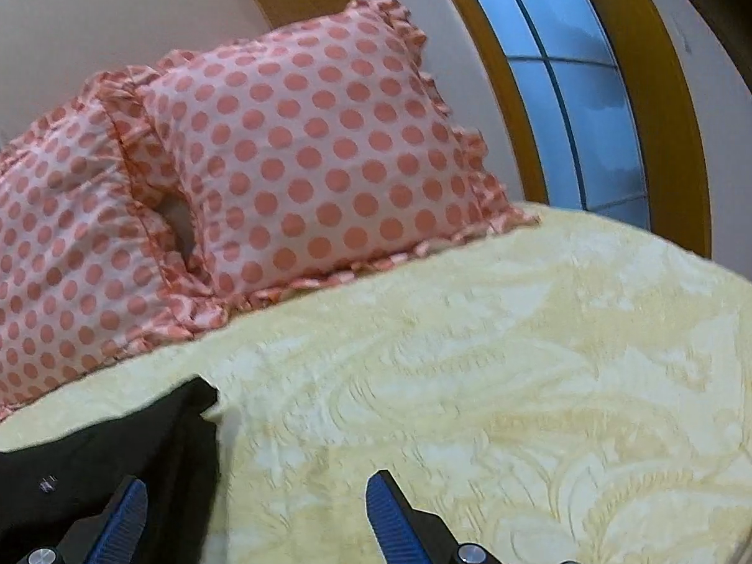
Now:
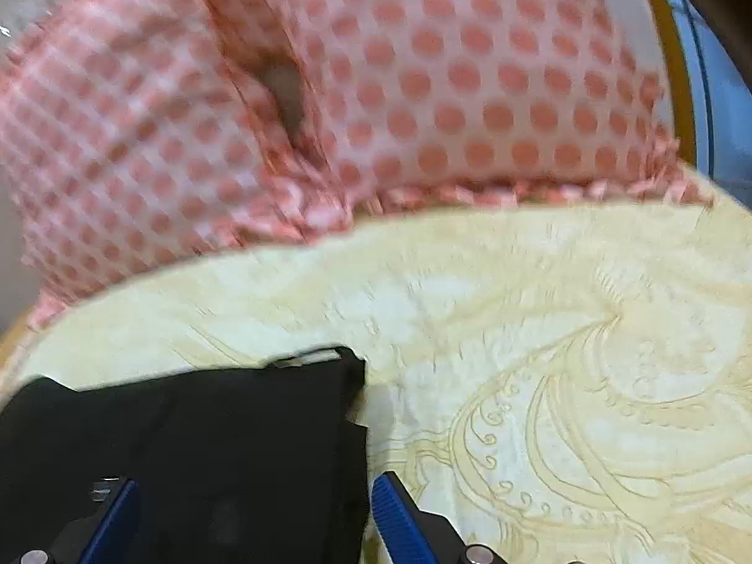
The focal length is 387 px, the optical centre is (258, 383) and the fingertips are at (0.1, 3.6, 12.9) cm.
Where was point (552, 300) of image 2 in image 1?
[361, 330]
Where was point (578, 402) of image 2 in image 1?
[373, 381]
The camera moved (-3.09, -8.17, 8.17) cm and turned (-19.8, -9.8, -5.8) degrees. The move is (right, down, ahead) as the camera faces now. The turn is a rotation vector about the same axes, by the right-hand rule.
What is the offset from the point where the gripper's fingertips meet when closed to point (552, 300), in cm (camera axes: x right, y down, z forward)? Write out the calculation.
Same point in image 1: (361, 330)
Lens distortion: too large to triangulate
Estimated depth ≈ 17.4 cm
Right of the camera ≈ 17.2 cm
Down from the camera ≈ -4.9 cm
Offset = (right, down, depth) - fingertips = (17.2, -4.9, 17.4) - (0.1, 3.6, 12.9) = (17.1, -8.5, 4.5) cm
Between the fingers? no
